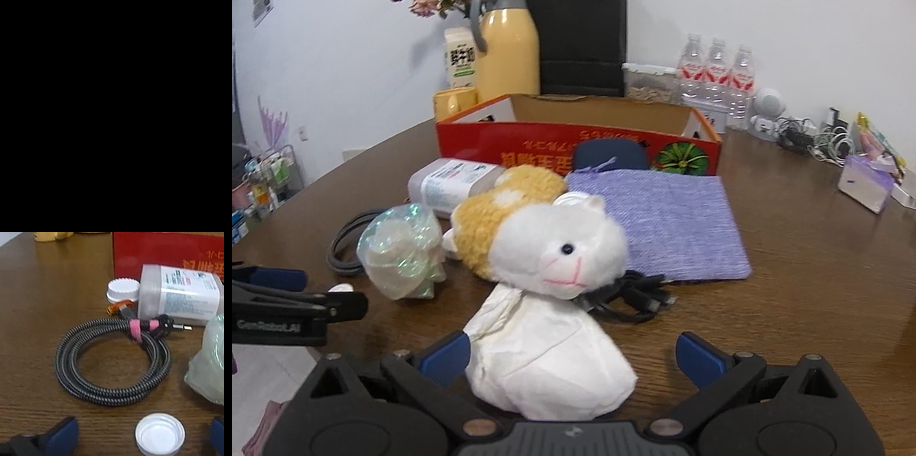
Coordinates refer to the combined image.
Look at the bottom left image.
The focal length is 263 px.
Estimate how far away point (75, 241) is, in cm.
50.1
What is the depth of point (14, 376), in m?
0.199
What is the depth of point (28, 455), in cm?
8.0
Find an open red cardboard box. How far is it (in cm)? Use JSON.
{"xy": [217, 256], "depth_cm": 30.9}
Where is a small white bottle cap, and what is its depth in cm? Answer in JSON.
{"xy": [160, 436], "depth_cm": 15.5}
